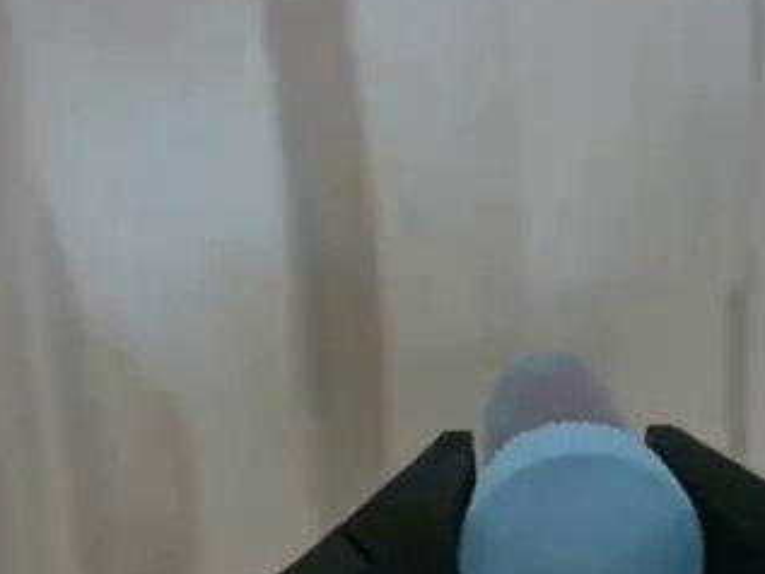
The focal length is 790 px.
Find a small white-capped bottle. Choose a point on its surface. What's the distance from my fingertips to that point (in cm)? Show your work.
Where the fingertips would meet: at (556, 467), depth ≈ 11.0 cm
Small white-capped bottle: at (582, 553), depth ≈ 7.6 cm
Forward = object depth - fingertip depth = 7.6 - 11.0 = -3.4 cm
Right of the fingertips ≈ 0.0 cm
Down from the fingertips ≈ 0.3 cm
Straight-line distance = √(forward² + right² + down²) = √((-3.4)² + 0.0² + 0.3²) = 3.4 cm
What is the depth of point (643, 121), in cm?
14.4
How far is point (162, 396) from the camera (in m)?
0.150
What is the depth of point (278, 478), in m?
0.154
